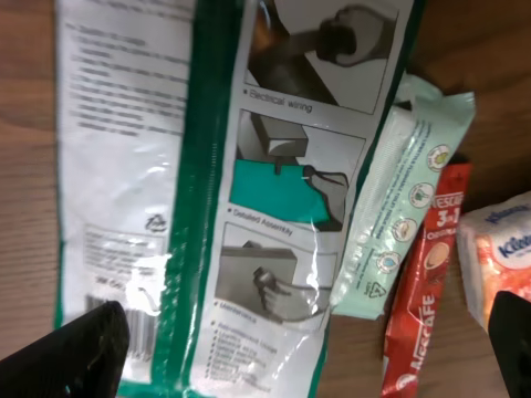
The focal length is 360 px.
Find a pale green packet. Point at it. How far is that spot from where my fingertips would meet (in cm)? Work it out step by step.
Where the fingertips would meet: pixel (300, 329), depth: about 9.5 cm
Pale green packet: pixel (423, 133), depth: about 15.7 cm
Forward = object depth - fingertip depth = 15.7 - 9.5 = 6.2 cm
Right of the fingertips: about 5.4 cm
Down from the fingertips: about -6.3 cm
Distance = sqrt(forward^2 + right^2 + down^2) = sqrt(6.2^2 + 5.4^2 + (-6.3)^2) = 10.4 cm
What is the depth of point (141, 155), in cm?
14.5
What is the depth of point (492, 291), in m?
0.191
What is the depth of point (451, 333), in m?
0.236
